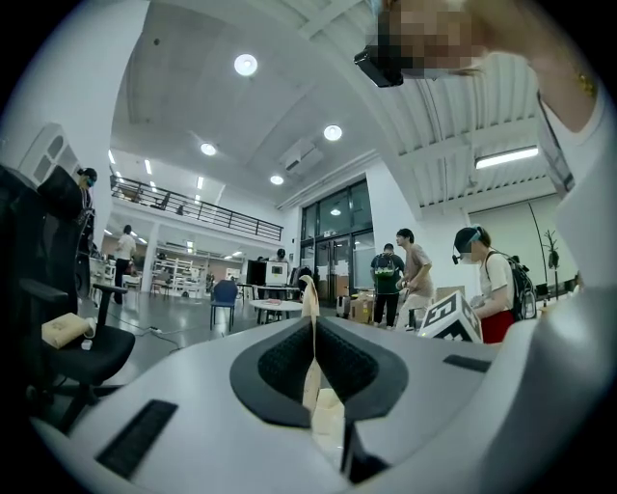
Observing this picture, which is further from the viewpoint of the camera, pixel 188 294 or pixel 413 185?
pixel 188 294

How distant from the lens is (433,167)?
1739mm

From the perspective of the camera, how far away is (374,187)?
13.018ft

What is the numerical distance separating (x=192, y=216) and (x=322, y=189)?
506.1 cm

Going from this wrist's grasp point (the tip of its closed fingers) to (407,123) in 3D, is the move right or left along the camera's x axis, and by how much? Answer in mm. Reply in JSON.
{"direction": "right", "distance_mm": 1139}

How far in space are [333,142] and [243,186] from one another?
13.579 ft

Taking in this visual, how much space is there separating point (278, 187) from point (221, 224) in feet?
10.47

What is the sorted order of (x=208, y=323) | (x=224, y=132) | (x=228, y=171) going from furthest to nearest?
(x=228, y=171) > (x=224, y=132) > (x=208, y=323)

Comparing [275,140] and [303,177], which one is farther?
[303,177]

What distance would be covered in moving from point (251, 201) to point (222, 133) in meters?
3.12

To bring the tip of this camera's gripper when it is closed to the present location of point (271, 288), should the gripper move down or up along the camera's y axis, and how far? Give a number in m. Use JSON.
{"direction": "down", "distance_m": 0.708}

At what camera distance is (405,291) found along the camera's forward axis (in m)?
2.62

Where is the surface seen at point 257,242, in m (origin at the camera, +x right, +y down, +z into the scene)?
(-2.189, -0.051, 5.985)

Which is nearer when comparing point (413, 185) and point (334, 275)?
point (413, 185)

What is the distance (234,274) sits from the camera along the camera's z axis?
5888 millimetres

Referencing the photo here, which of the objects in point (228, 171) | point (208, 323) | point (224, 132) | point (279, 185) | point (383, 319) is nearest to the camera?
point (208, 323)

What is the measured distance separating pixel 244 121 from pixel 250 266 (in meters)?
4.68

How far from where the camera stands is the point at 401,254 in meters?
3.13

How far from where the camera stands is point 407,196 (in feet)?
7.32

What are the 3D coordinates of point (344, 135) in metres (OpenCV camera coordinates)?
(1.148, -3.521, 4.008)

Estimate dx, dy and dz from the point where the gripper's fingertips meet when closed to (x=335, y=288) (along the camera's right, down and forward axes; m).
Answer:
(0.875, 1.410, 4.531)

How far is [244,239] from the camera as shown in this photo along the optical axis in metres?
5.58

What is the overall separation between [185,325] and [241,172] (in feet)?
19.83

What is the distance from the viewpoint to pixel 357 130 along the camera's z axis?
3.76 m

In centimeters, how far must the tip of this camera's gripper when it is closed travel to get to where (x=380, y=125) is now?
176.4

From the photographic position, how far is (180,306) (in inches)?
105.67

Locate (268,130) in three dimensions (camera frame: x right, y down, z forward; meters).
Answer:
(-1.393, -3.873, 4.132)
